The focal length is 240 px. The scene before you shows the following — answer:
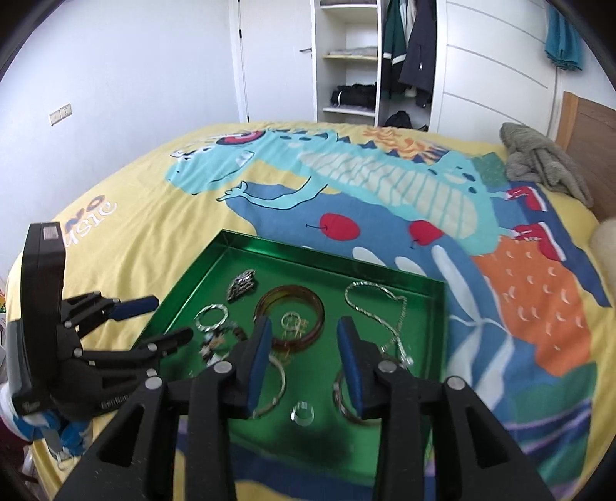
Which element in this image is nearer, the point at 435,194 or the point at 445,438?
the point at 445,438

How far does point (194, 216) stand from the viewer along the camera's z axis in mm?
400

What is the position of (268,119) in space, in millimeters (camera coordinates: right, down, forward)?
(-362, -1408, 2059)

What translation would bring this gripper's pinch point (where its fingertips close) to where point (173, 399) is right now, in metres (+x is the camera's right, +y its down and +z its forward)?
(-0.048, 0.013, -0.066)

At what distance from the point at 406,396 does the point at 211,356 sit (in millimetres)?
210

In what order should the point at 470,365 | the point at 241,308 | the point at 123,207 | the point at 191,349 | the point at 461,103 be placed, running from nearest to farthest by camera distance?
the point at 470,365 → the point at 191,349 → the point at 241,308 → the point at 123,207 → the point at 461,103

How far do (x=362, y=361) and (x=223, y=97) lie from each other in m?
2.56

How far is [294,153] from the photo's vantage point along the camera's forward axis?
0.59 m

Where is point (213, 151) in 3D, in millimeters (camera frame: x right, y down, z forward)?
(-299, -351, 673)

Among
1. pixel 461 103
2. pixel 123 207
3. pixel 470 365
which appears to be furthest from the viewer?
pixel 461 103

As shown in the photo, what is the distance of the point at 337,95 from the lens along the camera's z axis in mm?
1313

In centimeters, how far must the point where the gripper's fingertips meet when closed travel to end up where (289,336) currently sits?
12.0

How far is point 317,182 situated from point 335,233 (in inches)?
6.51

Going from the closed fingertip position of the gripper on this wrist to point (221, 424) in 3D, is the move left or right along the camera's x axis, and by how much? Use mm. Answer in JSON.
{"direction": "left", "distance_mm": 25}

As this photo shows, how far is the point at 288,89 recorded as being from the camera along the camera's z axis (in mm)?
1746

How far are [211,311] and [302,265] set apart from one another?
12.8 cm

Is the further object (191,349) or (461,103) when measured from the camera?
(461,103)

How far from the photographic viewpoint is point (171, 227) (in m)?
0.38

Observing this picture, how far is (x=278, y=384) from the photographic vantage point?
0.670ft

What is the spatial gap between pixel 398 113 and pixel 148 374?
169.4cm

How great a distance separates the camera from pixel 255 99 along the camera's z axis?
1.95m

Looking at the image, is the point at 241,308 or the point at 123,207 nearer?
the point at 241,308

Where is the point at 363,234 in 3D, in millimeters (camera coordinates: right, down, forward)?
(86, -36, 339)

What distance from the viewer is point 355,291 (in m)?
0.28

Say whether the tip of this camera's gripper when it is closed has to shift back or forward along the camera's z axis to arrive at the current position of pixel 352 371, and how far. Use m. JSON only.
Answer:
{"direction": "back", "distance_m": 0.047}

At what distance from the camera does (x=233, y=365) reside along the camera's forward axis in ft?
0.25

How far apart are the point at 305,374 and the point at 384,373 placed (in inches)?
6.22
